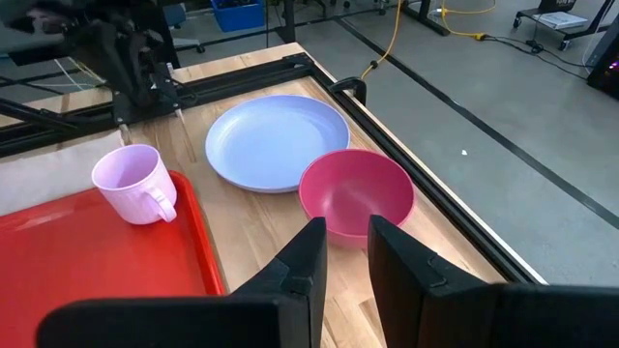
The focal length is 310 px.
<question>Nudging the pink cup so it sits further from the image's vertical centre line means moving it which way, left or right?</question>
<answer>Left.</answer>
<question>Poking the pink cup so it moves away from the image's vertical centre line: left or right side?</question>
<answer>Right.</answer>
